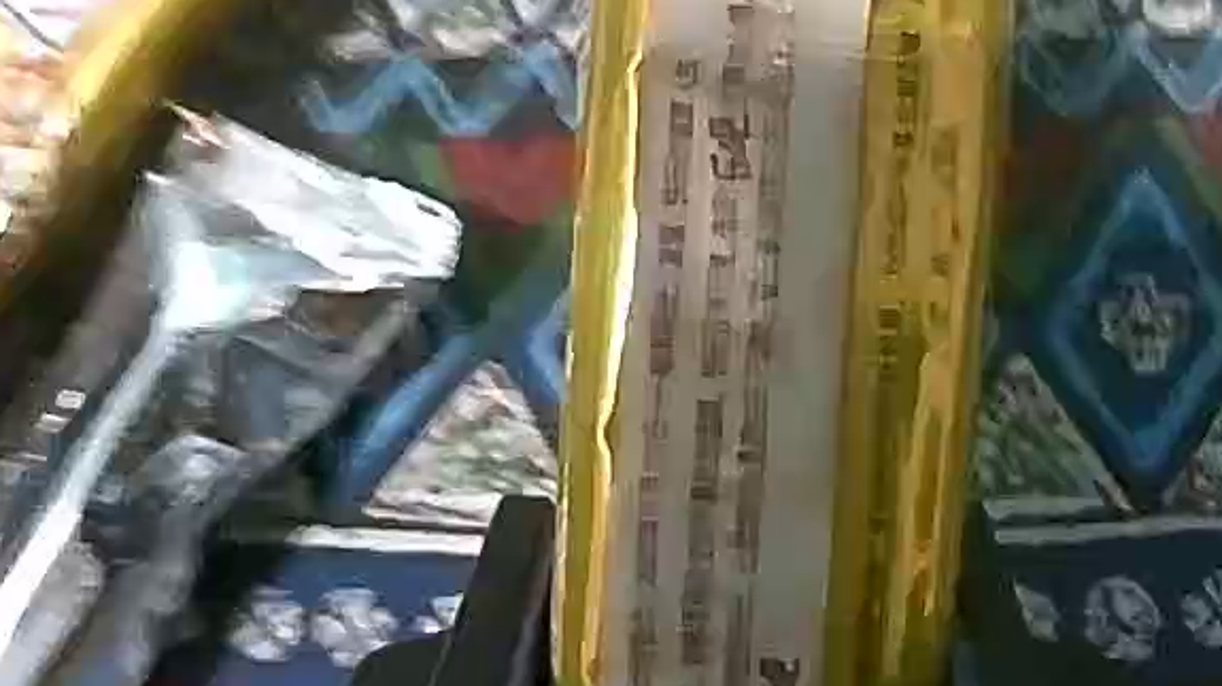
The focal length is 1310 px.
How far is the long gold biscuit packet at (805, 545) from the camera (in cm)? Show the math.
Real span ≈ 3.1 cm
Endpoints: (555, 529), (962, 556)
Apparent span = √((962 − 555)² + (556 − 529)²) = 408 px
Distance from the camera = focal length × real span ÷ apparent span = 1310 × 3.1 ÷ 408 = 10.0 cm
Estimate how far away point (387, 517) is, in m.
0.17
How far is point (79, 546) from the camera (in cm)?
14.3
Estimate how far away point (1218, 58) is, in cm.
18.3
